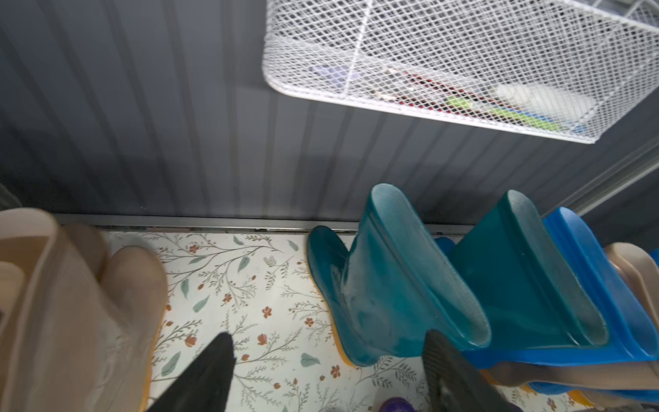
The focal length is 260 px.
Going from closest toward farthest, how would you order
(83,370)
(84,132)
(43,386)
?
(43,386) < (83,370) < (84,132)

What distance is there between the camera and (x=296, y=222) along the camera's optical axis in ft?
1.860

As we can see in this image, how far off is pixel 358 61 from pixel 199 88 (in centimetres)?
23.8

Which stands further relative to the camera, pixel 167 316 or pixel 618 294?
pixel 167 316

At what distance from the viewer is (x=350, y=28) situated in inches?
7.32

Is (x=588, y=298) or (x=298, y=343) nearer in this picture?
(x=588, y=298)

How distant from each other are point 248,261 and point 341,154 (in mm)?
254

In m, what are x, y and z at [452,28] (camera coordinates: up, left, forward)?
(0.129, -0.095, 0.195)

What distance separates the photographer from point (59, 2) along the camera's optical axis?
244 millimetres

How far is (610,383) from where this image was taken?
0.297 meters

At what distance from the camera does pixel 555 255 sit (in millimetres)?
289

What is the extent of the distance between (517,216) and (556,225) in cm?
8.5

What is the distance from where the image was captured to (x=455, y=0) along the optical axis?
0.177m

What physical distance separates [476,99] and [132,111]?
426 mm

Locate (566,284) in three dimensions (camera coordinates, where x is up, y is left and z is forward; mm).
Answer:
(-75, -243, 269)

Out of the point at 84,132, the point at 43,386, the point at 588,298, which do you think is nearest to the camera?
the point at 43,386

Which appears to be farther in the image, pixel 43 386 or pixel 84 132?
pixel 84 132

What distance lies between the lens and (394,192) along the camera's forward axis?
28.5cm

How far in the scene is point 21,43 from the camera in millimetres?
266

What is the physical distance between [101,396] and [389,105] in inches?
14.03

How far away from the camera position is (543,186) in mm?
608

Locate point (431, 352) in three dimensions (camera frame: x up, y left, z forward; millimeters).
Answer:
(-47, -35, 90)

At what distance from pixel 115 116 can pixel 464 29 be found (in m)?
0.424
